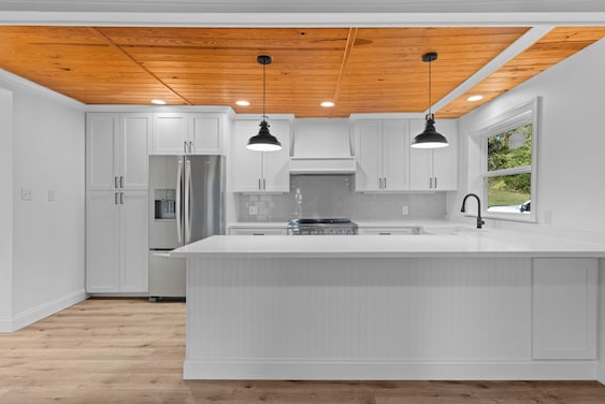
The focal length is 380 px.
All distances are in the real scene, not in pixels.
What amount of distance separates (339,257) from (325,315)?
17.6 inches

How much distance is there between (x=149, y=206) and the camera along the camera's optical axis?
443 cm

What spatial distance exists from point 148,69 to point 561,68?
3.24 m

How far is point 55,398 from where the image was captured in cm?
224

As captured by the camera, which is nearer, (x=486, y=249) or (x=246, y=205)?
(x=486, y=249)

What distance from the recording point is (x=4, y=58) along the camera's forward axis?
3.00 meters

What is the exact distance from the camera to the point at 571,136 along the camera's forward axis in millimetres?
2814

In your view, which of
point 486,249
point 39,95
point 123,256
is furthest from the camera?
point 123,256

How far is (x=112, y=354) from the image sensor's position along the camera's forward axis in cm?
289

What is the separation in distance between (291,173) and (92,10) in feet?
11.2

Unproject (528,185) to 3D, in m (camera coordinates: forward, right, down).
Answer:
(3.67, 2.13, -0.16)

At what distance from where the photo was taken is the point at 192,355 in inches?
98.3

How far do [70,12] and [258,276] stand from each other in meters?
1.75

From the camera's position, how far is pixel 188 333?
2505mm

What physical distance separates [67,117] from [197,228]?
1867 mm

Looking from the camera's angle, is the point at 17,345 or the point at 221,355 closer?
the point at 221,355

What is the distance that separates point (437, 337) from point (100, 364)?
234 cm

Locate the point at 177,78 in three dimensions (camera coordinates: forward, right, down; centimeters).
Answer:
(350, -113, -112)

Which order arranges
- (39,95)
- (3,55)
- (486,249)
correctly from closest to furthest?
(486,249) < (3,55) < (39,95)

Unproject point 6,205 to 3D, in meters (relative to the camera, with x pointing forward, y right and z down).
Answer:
(3.44, -2.66, 0.03)

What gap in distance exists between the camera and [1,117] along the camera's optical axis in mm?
3475

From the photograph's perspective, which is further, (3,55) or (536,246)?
(3,55)

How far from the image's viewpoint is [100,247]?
4.51 meters
